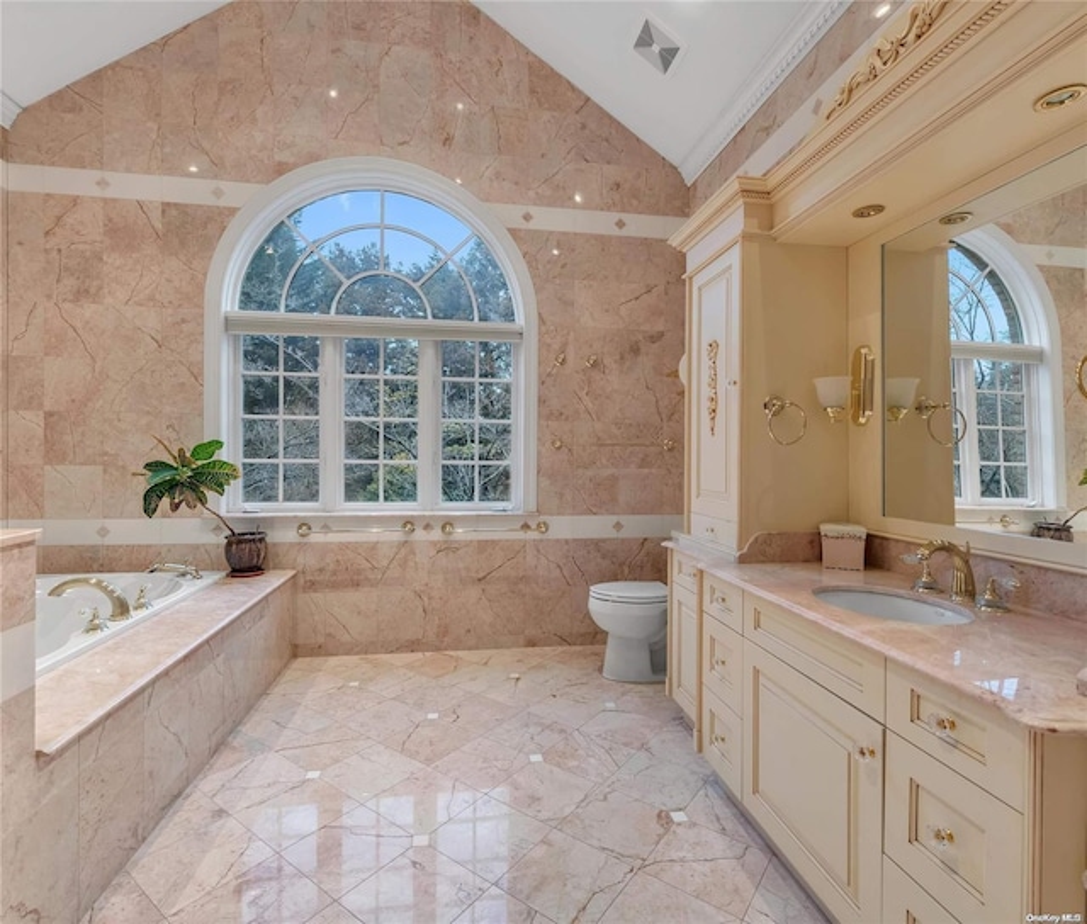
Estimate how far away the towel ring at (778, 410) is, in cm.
215.0
